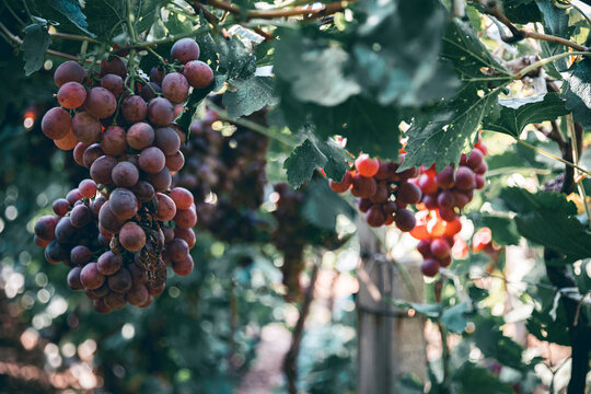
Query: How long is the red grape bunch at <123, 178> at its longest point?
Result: 8.2 in.
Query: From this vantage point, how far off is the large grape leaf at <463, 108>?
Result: 21.1 in.
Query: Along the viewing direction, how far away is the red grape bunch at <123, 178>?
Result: 19.3 in.
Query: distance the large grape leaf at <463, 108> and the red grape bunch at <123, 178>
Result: 11.5 in.
